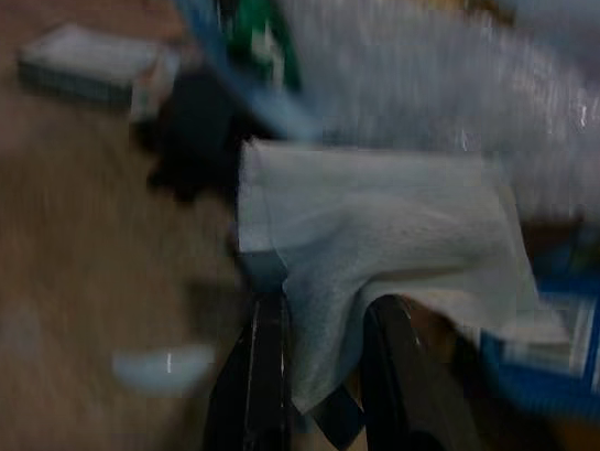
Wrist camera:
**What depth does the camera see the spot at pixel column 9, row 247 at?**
Approx. 19.8 centimetres

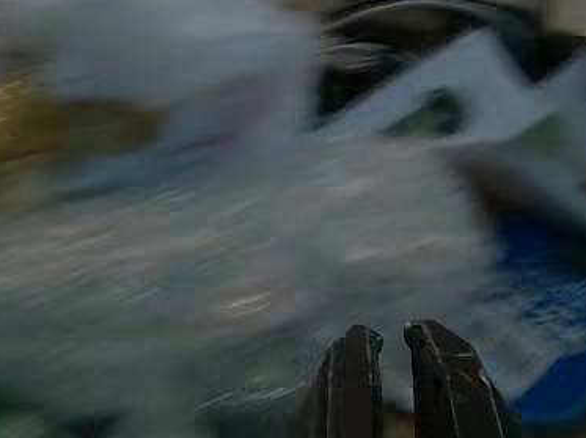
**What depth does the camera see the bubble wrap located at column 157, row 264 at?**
Approx. 18.0 centimetres

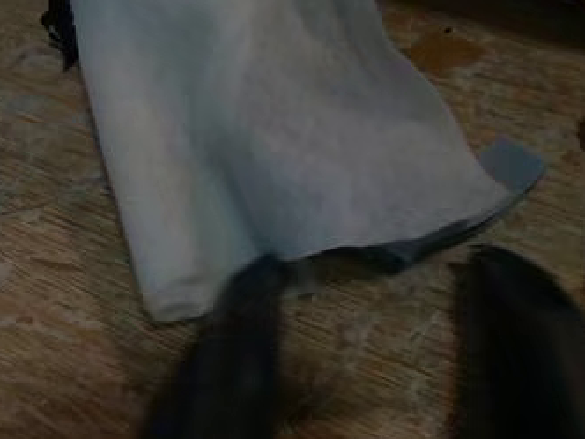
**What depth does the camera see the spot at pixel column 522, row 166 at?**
Approx. 14.6 centimetres

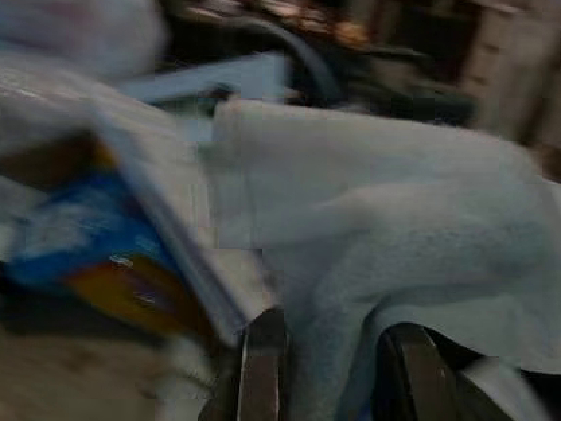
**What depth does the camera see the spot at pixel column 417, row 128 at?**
Approx. 11.4 centimetres

